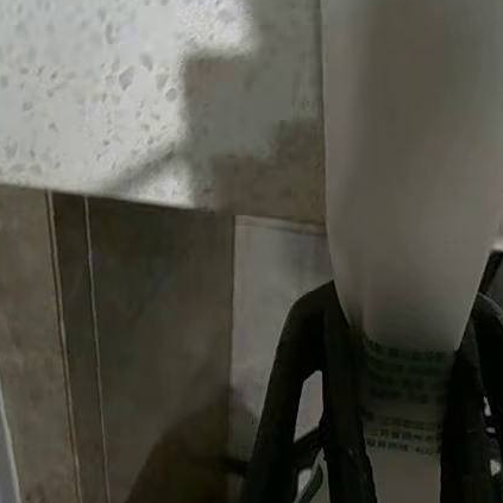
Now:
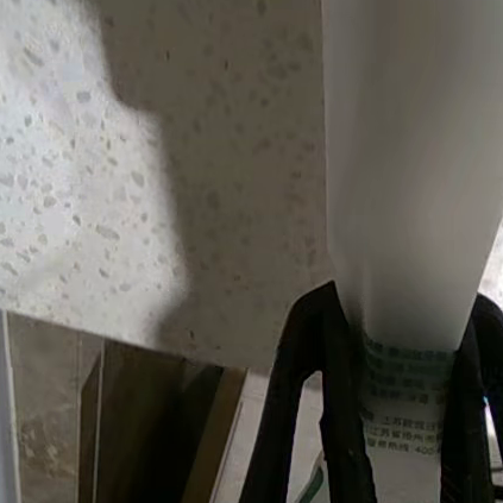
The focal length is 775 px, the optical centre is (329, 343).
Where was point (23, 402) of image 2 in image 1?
[25, 466]
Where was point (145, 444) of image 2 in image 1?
out of view
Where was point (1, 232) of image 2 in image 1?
out of view
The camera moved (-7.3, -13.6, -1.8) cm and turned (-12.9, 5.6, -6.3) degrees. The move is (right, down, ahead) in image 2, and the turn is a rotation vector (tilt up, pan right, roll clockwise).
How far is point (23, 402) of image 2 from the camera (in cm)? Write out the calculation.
In image 1: (25, 466)
Lens distortion: small
With the camera's turn undone = (25, 466) rotated by (12.9, -5.6, 6.3) degrees = (-67, 252)
Disparity in y = 252 − 402 = -150 px
Pixels from centre = 252 − 343 = -91 px
Depth = (focal length × move down − pixels from centre × move ahead) / disparity = (775 × (-13.6) − (-91) × (-1.8)) / (-150) = (-10540 − 163.8) / (-150) = -10703.8 / (-150) = 71.4 cm
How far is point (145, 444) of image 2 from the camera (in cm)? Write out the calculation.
In image 1: out of view, so can't triangulate
Depth by eye ≈ 121.8 cm
